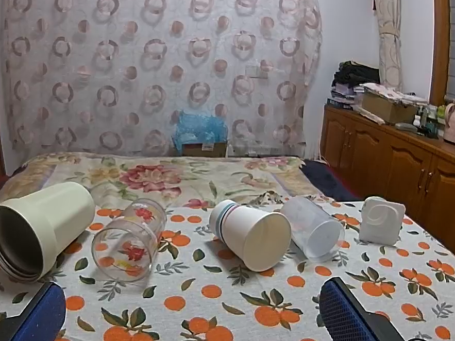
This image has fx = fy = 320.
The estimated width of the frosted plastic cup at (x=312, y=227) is 0.054m.
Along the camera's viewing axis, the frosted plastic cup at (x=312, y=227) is 0.353m out.
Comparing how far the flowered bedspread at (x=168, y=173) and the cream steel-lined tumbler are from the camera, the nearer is the cream steel-lined tumbler.
